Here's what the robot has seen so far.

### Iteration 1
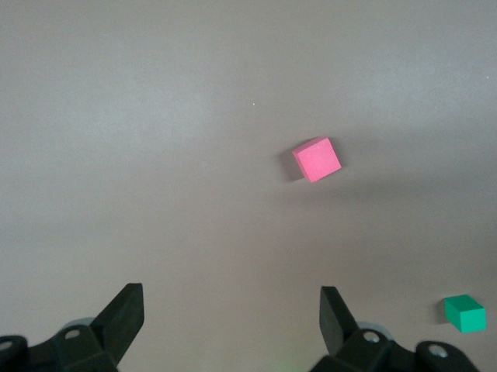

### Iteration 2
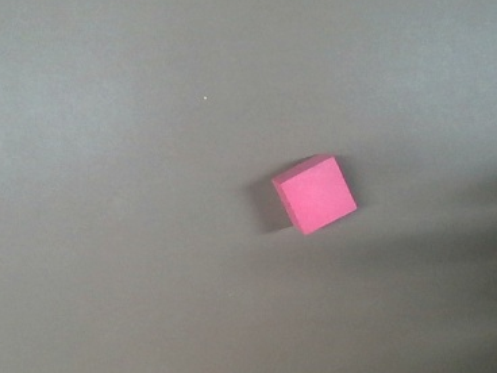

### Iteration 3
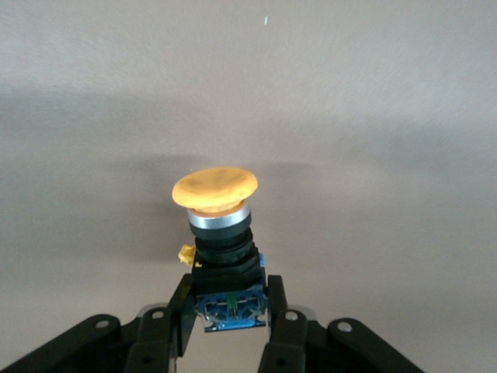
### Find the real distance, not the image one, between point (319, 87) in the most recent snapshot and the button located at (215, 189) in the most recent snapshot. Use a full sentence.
The direct distance between point (319, 87) in the most recent snapshot and the button located at (215, 189) in the most recent snapshot works out to 12.1 centimeters.

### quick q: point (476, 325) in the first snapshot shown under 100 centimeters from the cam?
Yes.

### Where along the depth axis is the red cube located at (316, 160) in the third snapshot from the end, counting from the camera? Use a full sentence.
The depth at the red cube located at (316, 160) in the third snapshot from the end is 52.0 centimeters.

